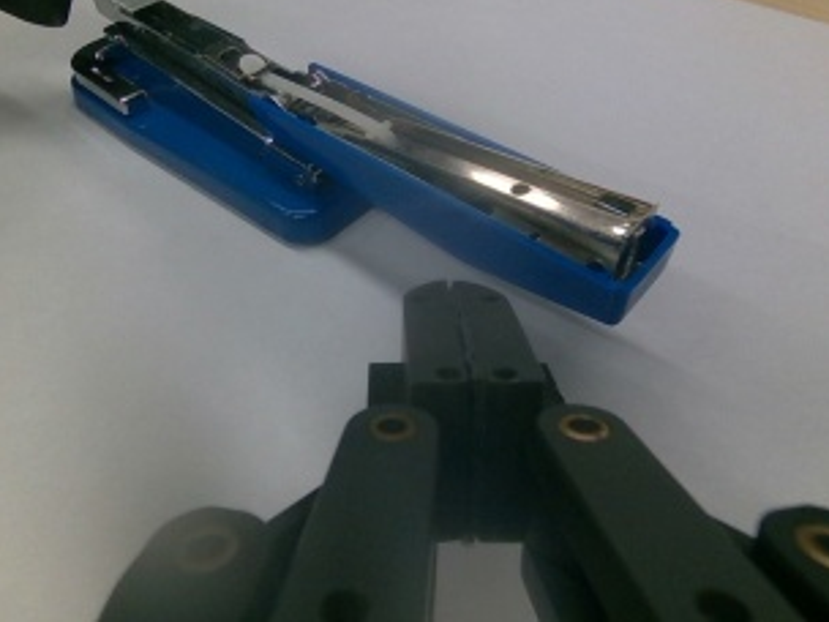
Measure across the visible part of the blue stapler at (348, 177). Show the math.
Actual span ~ 4.3 cm
Edge pixels: (320, 241), (385, 97)
Apparent span = sqrt((385 - 320)**2 + (241 - 97)**2) = 158 px
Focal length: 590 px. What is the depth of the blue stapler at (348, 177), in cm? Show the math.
Depth = focal length * actual span / apparent span = 590 * 4.3 / 158 = 16.1 cm
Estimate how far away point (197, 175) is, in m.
0.18
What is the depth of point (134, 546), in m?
0.12
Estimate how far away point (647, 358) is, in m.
0.14
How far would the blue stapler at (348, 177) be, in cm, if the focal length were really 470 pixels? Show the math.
Depth = focal length * actual span / apparent span = 470 * 4.3 / 158 = 12.8 cm
